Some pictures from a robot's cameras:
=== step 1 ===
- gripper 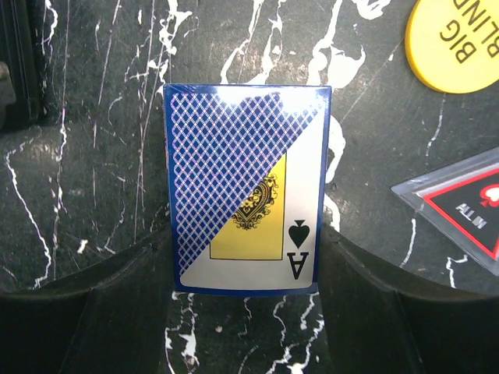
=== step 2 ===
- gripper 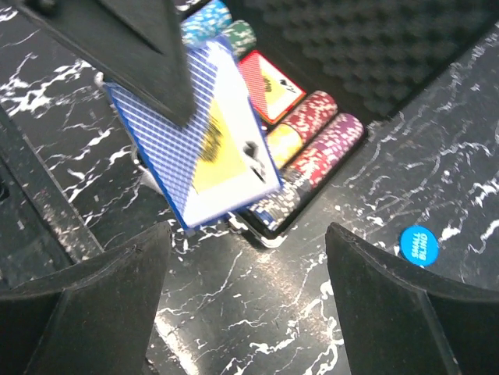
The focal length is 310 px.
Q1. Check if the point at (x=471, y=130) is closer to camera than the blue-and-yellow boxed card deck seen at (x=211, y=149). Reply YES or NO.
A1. NO

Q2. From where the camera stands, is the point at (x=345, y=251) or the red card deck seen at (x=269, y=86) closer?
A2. the point at (x=345, y=251)

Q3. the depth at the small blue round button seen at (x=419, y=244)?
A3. 38.5 cm

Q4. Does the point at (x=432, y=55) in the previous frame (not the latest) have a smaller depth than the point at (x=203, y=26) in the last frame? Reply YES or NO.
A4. YES

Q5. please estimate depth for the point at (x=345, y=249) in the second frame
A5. 11.6 cm

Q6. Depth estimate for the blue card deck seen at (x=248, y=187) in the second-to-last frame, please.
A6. 12.3 cm

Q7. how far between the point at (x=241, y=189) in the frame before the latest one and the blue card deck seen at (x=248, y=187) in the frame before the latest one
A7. 0.3 cm

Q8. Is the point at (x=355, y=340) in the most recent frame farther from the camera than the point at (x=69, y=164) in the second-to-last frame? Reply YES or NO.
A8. NO

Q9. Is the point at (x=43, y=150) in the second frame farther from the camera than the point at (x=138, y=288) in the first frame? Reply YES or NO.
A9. YES

